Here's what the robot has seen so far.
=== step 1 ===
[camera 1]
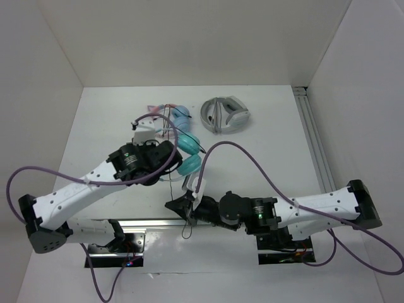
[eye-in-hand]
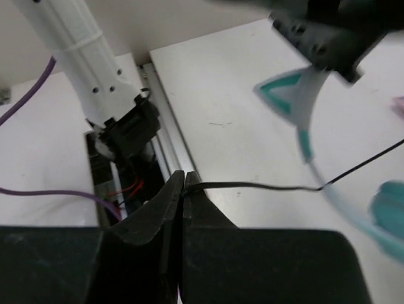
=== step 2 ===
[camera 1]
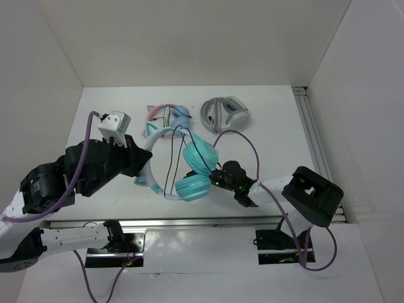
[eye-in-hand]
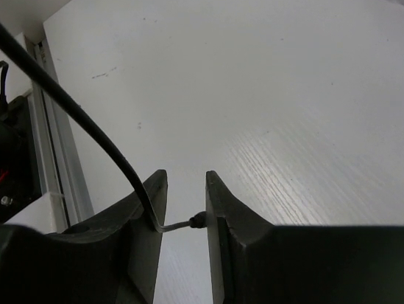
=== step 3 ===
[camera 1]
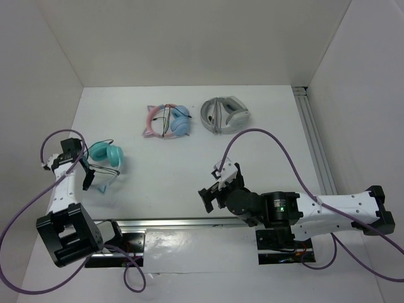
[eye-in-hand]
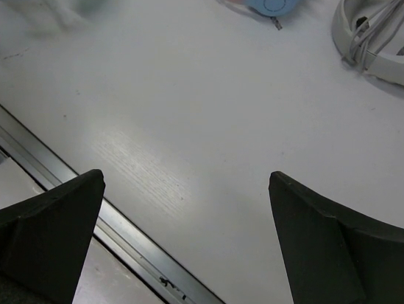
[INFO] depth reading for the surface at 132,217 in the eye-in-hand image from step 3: 14.3 in.
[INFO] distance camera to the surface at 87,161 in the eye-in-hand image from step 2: 12.9 in.
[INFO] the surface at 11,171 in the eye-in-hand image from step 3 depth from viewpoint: 14.4 in.
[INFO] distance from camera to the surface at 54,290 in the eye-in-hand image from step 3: 4.0 in.
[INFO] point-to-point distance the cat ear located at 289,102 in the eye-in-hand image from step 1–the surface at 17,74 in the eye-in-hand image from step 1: 23.1 in.
